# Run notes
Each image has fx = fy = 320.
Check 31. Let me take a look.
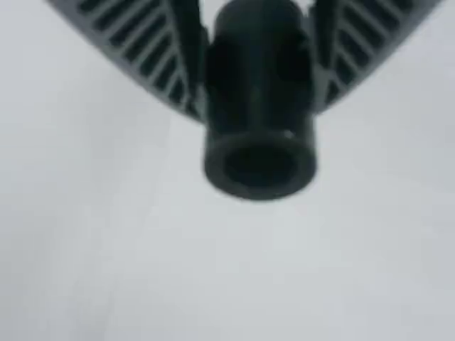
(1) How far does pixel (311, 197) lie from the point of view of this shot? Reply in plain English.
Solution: Pixel (311, 197) is at a depth of 8.7 in.
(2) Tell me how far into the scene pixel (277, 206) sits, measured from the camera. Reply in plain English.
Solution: The range from the camera to pixel (277, 206) is 8.8 in.
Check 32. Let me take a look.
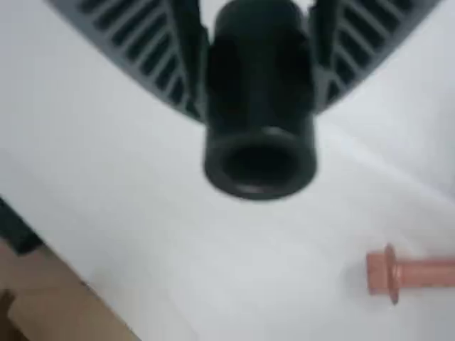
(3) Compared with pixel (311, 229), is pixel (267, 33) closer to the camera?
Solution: Yes
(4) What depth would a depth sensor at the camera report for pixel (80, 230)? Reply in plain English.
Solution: From the viewpoint of this photo, pixel (80, 230) is 9.5 in away.
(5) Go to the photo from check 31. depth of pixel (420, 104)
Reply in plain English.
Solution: Pixel (420, 104) appears at a camera distance of 8.0 in.
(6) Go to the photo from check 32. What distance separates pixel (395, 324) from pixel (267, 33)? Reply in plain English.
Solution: The vector from pixel (395, 324) to pixel (267, 33) has a length of 10.8 in.
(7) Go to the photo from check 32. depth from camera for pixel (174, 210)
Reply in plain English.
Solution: Measured from the camera, pixel (174, 210) is 9.7 in away.
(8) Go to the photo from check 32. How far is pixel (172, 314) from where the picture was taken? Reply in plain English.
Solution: The distance from the camera to pixel (172, 314) is 9.7 in.
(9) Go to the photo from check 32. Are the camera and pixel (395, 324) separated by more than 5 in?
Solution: Yes
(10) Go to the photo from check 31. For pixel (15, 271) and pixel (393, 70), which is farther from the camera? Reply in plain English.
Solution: Of pixel (15, 271) and pixel (393, 70), the camera is farther from pixel (15, 271).
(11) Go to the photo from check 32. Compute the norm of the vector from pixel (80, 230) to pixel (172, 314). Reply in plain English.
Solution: The Euclidean distance from pixel (80, 230) to pixel (172, 314) measures 3.7 in.
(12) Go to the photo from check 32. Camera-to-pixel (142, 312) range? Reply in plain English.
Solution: Pixel (142, 312) sits 9.7 in from the camera.
